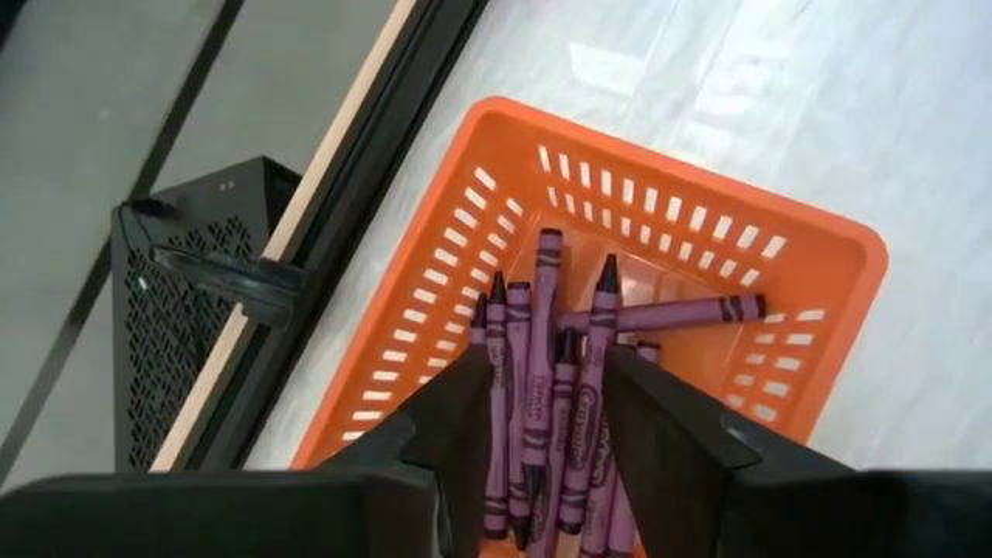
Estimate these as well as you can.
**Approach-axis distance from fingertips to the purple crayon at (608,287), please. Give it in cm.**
6.2 centimetres

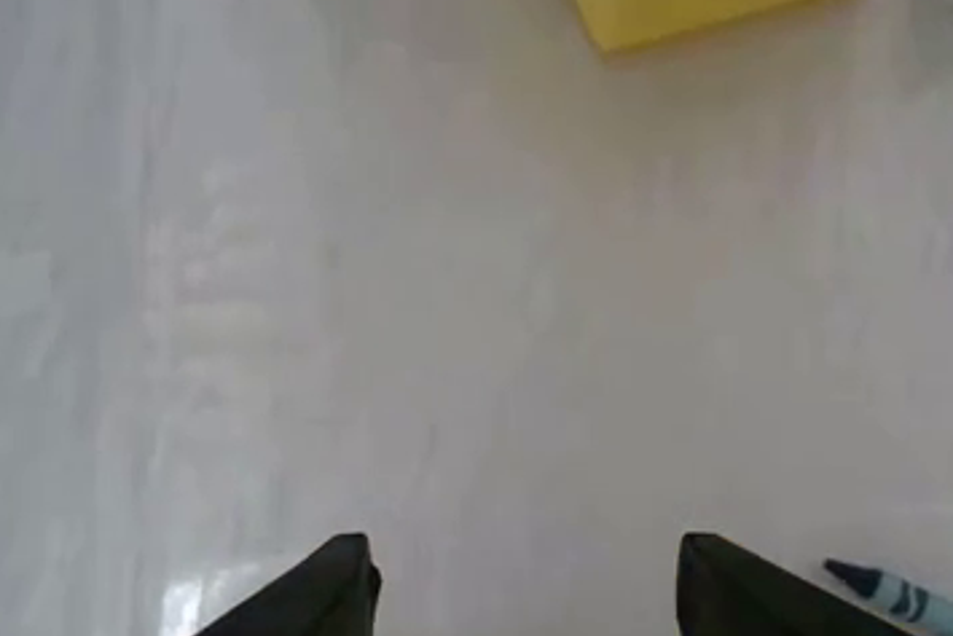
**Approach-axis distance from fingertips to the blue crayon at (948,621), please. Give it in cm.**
7.5 centimetres

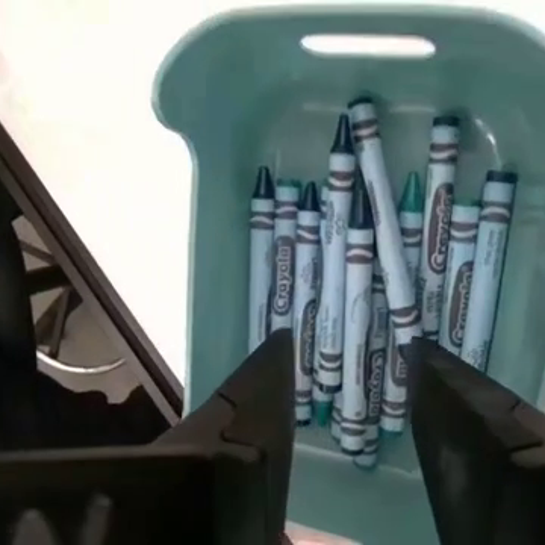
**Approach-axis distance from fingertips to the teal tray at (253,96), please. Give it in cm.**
6.6 centimetres

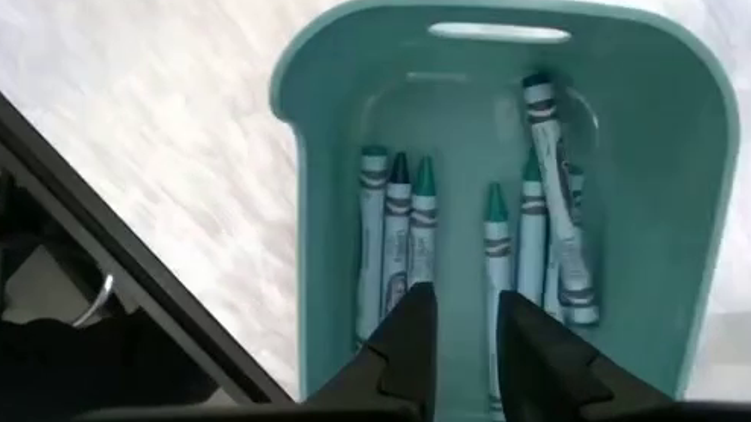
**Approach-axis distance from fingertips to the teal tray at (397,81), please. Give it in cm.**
6.9 centimetres

